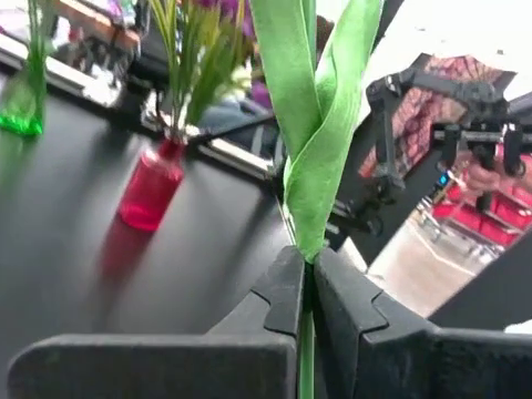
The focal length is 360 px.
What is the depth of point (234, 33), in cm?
34.4
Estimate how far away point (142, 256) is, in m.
0.431
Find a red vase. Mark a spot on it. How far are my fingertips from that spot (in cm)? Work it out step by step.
Where the fingertips would meet: at (308, 265), depth ≈ 11.0 cm
Red vase: at (157, 175), depth ≈ 43.7 cm
Ahead = object depth - fingertip depth = 43.7 - 11.0 = 32.7 cm
Right of the fingertips ≈ -15.3 cm
Down from the fingertips ≈ -5.2 cm
Total distance = √(ahead² + right² + down²) = √(32.7² + (-15.3)² + (-5.2)²) = 36.5 cm
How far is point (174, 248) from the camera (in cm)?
47.5
